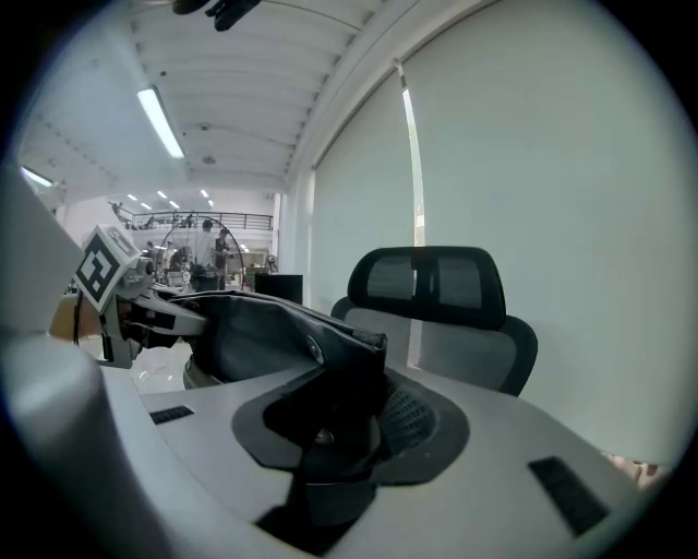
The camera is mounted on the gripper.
- How far is the surface at (364, 280) from me, looking through this camera?
- 1.4 feet
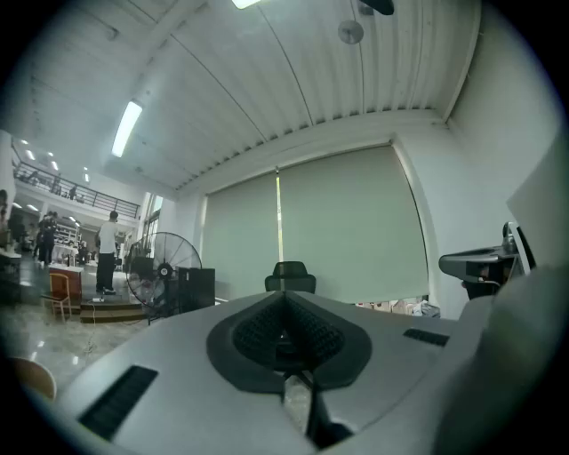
- How far is the surface at (237, 112) from me, looking through this camera?
- 4.6 feet
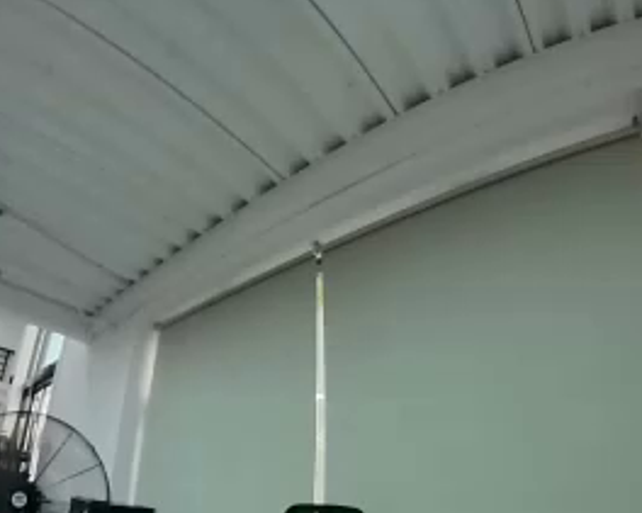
- How far is the surface at (307, 334) from me, looking through this camera?
- 6.9 feet
